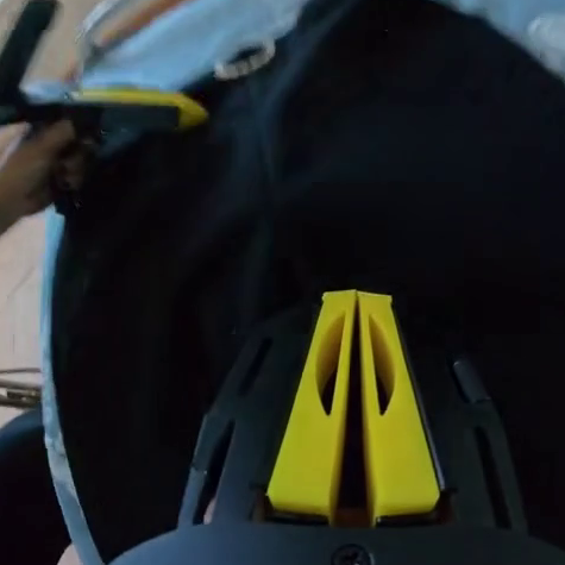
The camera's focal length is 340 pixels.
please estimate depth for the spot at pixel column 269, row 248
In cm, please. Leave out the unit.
27.0
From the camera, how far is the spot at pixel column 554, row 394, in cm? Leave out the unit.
15.2
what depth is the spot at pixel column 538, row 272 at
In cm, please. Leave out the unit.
18.0
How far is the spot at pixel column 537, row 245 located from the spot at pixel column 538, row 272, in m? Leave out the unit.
0.021
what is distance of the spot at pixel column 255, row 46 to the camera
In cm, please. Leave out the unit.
43.0
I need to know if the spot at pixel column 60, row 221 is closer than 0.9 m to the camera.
Yes
